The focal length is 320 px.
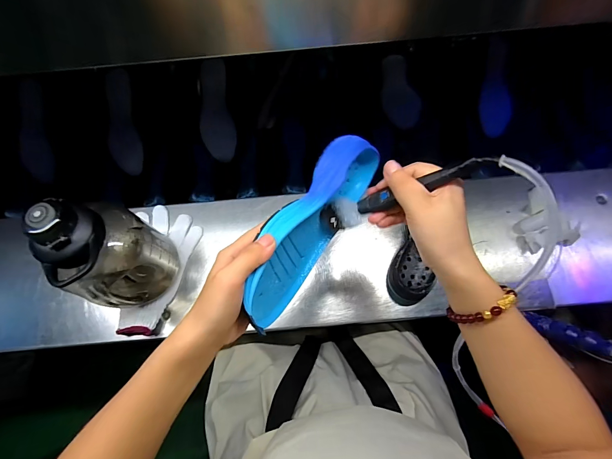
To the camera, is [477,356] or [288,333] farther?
[288,333]

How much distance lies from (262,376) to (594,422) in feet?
1.19

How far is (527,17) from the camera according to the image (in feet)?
2.46

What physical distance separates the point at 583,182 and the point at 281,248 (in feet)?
2.01

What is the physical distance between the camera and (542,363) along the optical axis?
0.27 m

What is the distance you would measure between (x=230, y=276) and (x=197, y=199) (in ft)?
1.43

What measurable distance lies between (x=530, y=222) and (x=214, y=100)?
643mm

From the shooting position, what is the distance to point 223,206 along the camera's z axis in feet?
1.93

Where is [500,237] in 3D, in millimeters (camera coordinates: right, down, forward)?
(340, 14, 552)

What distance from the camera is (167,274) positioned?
0.53 meters

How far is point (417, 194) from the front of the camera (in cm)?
27.3

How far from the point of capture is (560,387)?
0.853 feet

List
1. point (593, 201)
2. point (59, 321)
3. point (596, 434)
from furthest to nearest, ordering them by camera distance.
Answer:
1. point (593, 201)
2. point (59, 321)
3. point (596, 434)

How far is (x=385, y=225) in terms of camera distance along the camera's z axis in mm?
313

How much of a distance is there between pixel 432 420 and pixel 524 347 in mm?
185

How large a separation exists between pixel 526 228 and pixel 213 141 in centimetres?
61.9

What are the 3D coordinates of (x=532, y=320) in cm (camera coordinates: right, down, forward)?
(32.7, 13.1, 45.7)

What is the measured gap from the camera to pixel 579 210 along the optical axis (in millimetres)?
569

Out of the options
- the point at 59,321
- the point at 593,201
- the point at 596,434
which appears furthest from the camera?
the point at 593,201

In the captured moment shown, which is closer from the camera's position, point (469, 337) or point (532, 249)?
point (469, 337)

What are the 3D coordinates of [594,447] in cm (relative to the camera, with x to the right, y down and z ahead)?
(22.3, 16.9, 24.5)

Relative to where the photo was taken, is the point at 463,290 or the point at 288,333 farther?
the point at 288,333

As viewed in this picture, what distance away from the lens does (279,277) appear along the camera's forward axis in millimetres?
315
